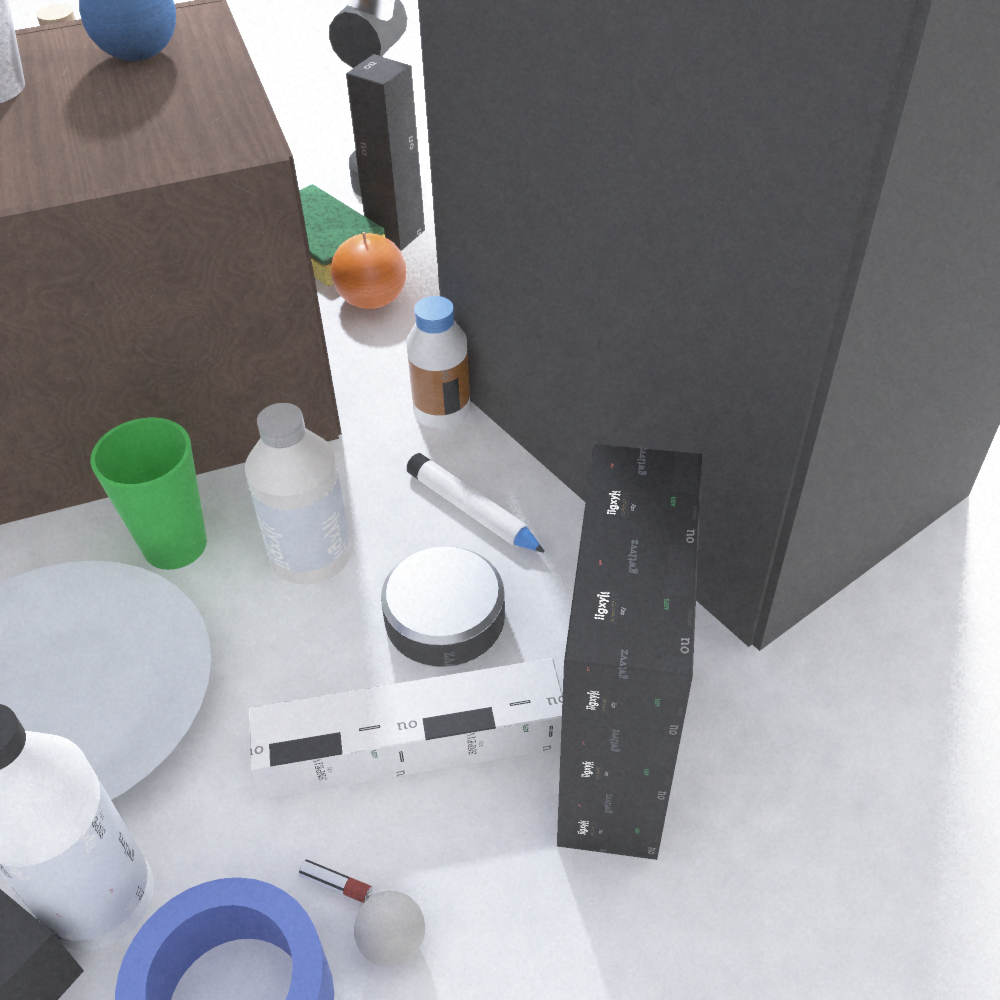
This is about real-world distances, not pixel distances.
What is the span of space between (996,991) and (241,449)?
635mm

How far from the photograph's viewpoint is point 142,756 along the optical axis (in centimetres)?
70.7

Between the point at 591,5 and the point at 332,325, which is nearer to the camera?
the point at 591,5

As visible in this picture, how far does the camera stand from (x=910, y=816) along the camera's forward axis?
68.7 centimetres

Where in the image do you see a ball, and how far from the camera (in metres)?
(389, 928), 0.608 metres

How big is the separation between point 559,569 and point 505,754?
160 mm

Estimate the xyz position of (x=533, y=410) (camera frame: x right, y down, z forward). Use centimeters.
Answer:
(2.6, -6.9, 86.3)

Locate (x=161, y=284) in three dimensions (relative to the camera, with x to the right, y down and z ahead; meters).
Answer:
(-0.231, -0.147, 0.763)

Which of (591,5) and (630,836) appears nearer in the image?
(591,5)

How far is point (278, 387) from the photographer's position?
860 millimetres

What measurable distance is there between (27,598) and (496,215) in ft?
1.40

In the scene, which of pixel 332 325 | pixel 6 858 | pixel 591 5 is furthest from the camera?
pixel 332 325

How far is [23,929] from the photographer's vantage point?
0.59 meters

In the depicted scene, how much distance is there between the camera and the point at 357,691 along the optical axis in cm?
70.9

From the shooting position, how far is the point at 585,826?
652 millimetres

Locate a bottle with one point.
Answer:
[438, 365]

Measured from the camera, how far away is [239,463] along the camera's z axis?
2.957ft

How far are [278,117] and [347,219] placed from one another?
27.4 cm

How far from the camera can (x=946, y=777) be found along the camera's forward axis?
0.70 metres
